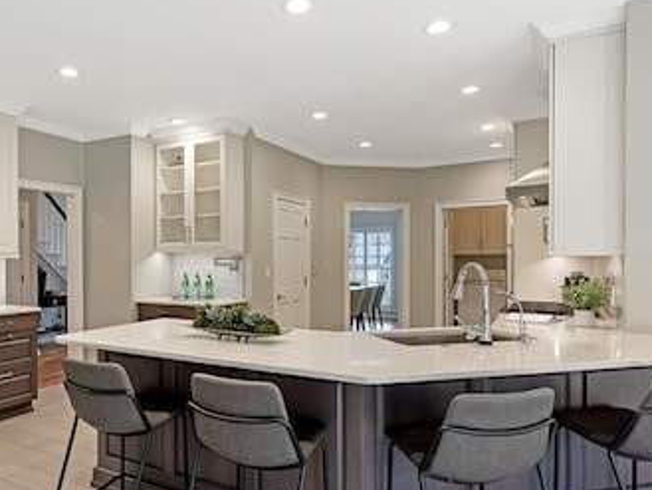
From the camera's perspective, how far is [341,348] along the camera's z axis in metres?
2.55

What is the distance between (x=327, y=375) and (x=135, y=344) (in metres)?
1.03

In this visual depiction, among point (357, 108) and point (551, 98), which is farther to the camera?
point (357, 108)

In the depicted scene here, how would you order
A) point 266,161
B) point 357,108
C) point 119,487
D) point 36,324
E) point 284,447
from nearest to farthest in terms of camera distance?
point 284,447
point 119,487
point 36,324
point 357,108
point 266,161

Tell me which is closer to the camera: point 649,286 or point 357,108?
point 649,286

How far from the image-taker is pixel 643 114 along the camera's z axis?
3185 millimetres

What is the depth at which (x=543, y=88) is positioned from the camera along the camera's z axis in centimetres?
478

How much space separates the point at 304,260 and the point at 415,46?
3604 millimetres

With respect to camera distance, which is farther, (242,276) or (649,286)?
(242,276)

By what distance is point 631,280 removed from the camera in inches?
126

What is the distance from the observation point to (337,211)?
7.61 meters

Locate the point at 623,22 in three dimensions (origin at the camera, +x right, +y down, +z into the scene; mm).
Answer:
(1538, -1172, 3315)

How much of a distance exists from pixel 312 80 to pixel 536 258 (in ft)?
9.25

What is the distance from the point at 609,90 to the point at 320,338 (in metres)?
2.09

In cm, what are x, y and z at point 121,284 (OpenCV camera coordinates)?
(-211, 41, 538)

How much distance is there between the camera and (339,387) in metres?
2.30

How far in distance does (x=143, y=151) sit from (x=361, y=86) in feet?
8.04

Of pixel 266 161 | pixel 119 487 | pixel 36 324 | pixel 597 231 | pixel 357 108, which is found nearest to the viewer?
pixel 119 487

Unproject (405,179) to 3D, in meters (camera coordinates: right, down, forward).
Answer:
(1.01, -0.87, 7.88)

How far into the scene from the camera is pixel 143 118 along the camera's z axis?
512 centimetres

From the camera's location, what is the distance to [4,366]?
404 cm

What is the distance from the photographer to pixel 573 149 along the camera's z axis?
11.1 ft

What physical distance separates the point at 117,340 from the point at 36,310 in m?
2.24
